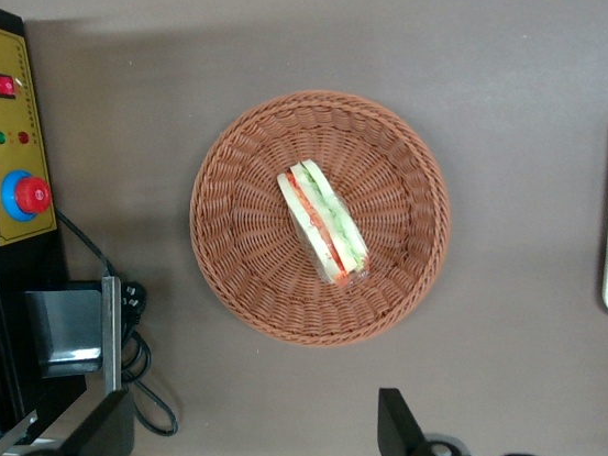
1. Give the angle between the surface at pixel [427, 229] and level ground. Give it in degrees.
65
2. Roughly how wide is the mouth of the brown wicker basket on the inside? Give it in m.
0.275
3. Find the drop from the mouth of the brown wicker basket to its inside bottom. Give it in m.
0.041
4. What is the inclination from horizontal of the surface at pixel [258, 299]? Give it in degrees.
54
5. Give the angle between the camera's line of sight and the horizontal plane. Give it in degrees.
78
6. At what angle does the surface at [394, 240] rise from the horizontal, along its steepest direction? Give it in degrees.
5
